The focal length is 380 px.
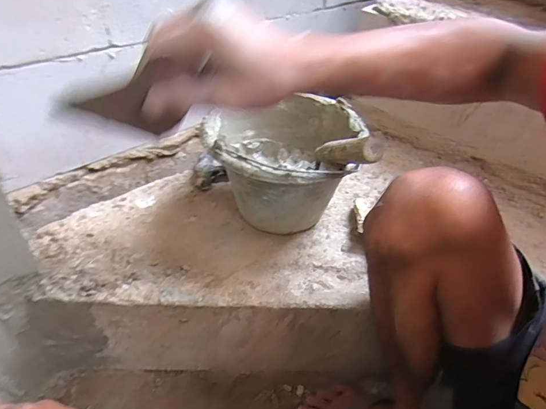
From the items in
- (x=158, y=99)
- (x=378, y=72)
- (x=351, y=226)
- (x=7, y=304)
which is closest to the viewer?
(x=158, y=99)

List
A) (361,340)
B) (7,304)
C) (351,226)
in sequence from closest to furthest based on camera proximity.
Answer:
(7,304) → (361,340) → (351,226)

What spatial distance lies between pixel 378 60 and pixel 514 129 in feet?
1.58

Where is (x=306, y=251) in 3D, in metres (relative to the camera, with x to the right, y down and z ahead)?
(0.057, 0.077, 0.617)

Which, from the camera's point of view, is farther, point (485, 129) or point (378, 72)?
point (485, 129)

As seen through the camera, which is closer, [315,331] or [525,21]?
[315,331]

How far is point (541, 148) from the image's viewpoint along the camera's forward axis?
0.67 metres

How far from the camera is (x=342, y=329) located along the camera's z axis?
0.57 metres

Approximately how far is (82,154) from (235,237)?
341mm

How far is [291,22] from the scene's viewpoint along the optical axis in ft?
3.17

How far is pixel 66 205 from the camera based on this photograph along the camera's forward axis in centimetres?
75.9

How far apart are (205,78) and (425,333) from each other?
13.34 inches

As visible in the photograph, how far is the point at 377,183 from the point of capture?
765 mm

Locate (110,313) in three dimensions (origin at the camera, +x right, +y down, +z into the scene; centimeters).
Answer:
(-22.8, 15.5, 55.1)

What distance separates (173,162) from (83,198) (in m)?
0.20

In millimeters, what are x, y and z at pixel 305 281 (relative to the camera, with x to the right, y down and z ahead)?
(51, 119, 576)

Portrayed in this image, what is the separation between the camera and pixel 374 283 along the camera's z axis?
0.43m

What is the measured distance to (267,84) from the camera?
314 millimetres

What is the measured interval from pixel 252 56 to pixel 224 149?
0.777 ft

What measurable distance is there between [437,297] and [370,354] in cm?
27.9

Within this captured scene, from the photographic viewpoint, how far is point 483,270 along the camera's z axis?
0.34 m

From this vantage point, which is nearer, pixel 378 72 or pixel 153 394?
pixel 378 72

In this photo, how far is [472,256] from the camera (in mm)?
337
